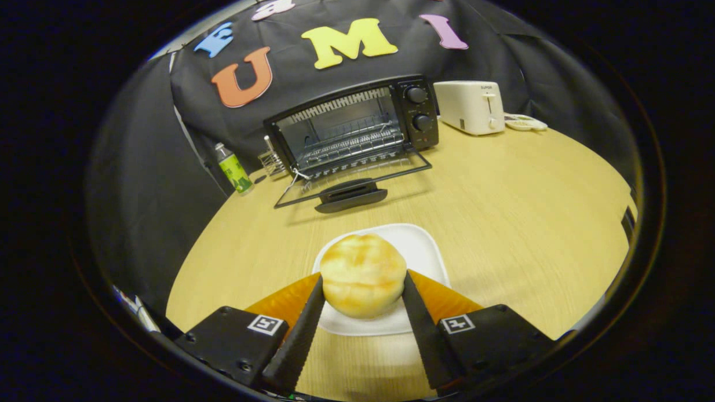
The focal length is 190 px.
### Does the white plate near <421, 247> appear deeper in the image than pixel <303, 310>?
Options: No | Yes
Yes

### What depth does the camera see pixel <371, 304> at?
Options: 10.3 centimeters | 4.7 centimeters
10.3 centimeters

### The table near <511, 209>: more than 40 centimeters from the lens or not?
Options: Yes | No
No

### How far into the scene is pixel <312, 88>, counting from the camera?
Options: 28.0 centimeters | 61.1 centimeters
61.1 centimeters

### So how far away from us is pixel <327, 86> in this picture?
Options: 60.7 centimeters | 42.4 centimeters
60.7 centimeters

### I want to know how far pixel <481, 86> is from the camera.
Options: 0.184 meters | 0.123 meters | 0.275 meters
0.275 meters

